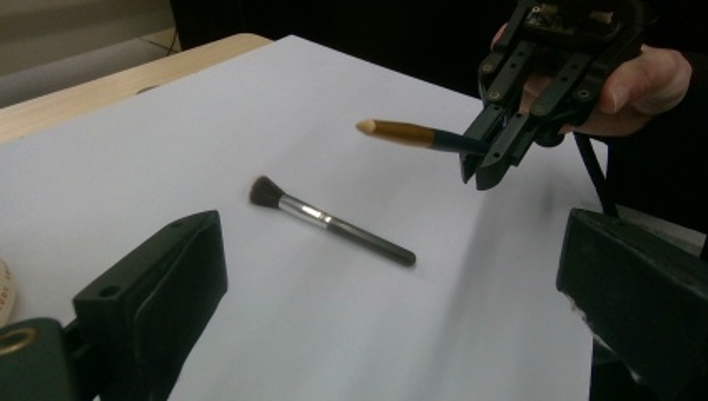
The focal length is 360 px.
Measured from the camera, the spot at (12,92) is 139.7 cm away.
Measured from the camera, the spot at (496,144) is 18.3 cm away.
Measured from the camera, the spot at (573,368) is 23.5 cm away.
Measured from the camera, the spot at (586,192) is 37.9 cm away.
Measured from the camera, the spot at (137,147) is 34.3 cm away.
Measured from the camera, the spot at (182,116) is 39.2 cm away.
